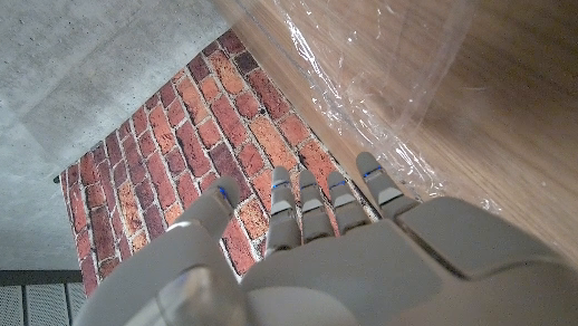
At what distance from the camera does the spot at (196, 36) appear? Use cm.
~95.1 centimeters
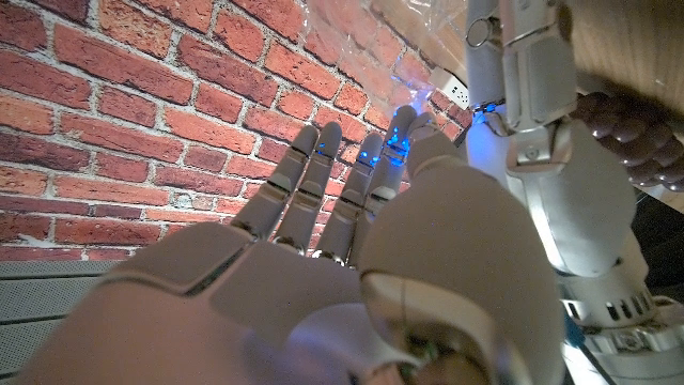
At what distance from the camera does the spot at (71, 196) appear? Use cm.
~51.1 centimeters
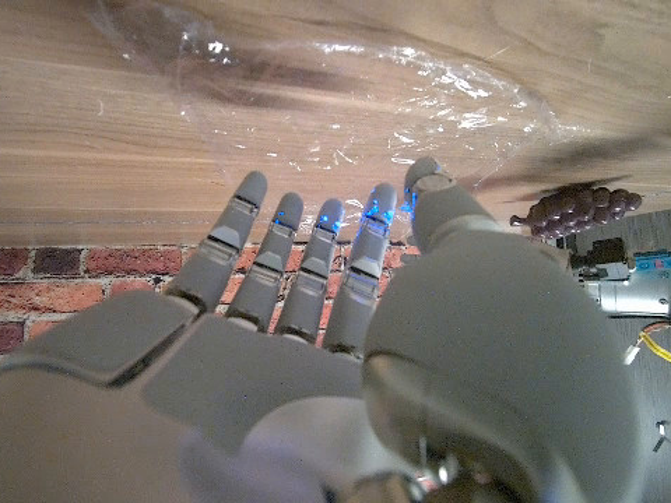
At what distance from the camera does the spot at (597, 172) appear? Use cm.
~38.5 centimeters
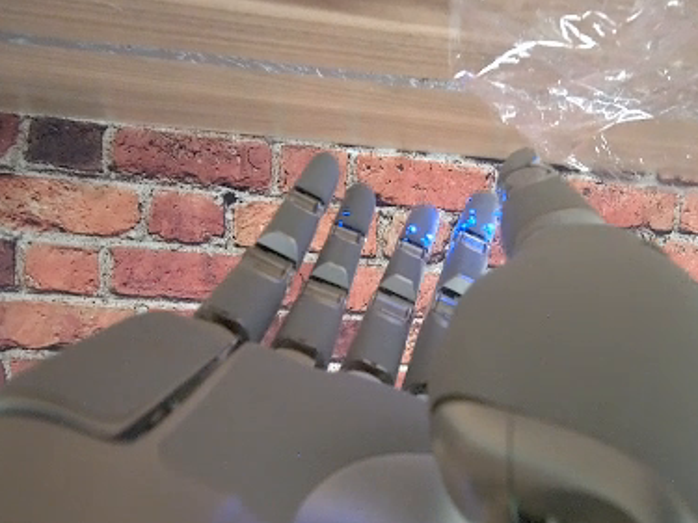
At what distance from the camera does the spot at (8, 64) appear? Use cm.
~35.6 centimeters
